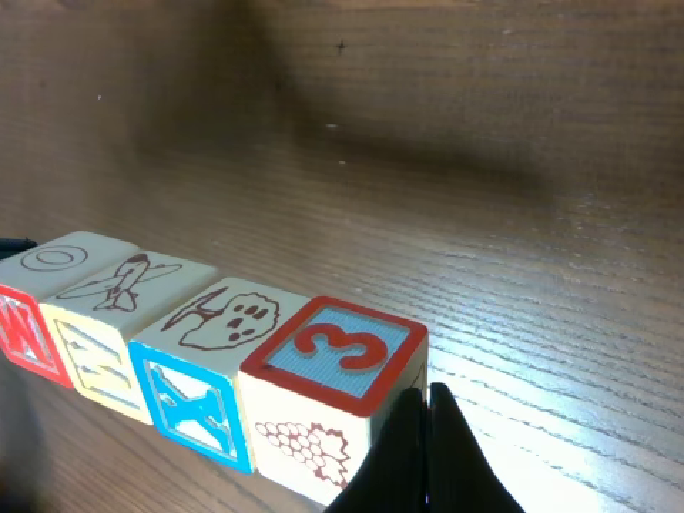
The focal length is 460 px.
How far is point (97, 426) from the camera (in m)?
0.304
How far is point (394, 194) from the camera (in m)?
0.200
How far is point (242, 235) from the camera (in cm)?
23.8
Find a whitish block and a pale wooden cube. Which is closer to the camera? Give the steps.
Whitish block: at (97, 314), depth ≈ 11.1 cm
Pale wooden cube: at (325, 376), depth ≈ 9.1 cm
Compare the depths: 9.1 < 11.1
Closer: pale wooden cube
